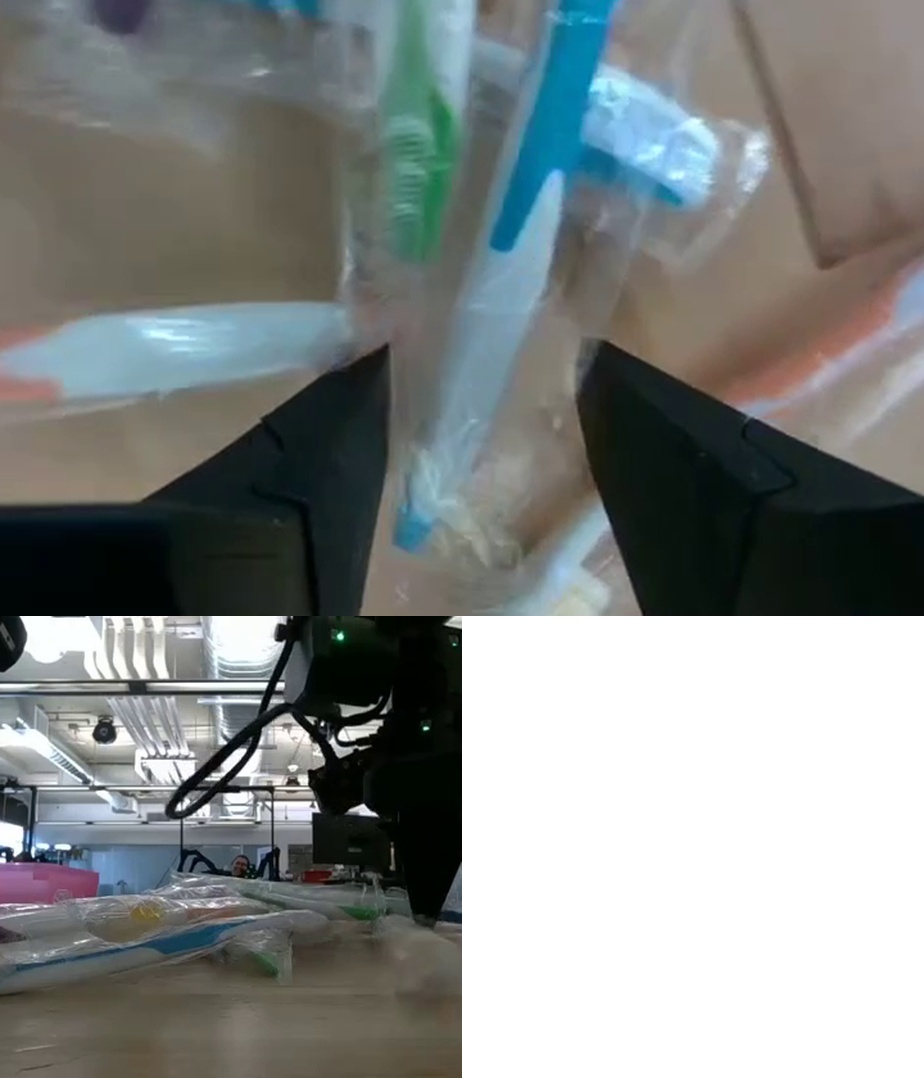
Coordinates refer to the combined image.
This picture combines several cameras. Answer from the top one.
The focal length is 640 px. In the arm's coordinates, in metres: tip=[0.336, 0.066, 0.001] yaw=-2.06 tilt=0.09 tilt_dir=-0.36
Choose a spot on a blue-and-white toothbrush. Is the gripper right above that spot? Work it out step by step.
Blue-and-white toothbrush: pixel (510, 290)
Going straight down, the gripper lands at: (499, 373)
Offset right in the image ~ 0.000 m
Offset up in the image ~ 0.018 m
Image right, in the arm's axes = (cos(yaw), sin(yaw)) = (cos(-2.06), sin(-2.06)) = (-0.470, -0.883)
Image up, in the arm's axes = (-sin(yaw), cos(yaw)) = (0.883, -0.470)
Move = offset right * image right + offset up * image up = 0.000 * (-0.470, -0.883) + 0.018 * (0.883, -0.470) = (0.016, -0.008) m
New position = tip + move = (0.336, 0.066) + (0.016, -0.008) = (0.352, 0.058) m
Distance to move = sqrt(0.016**2 + (-0.008)**2) = 0.018 m
Lined up (within 0.02 m)? 0.018 < 0.02, so yes
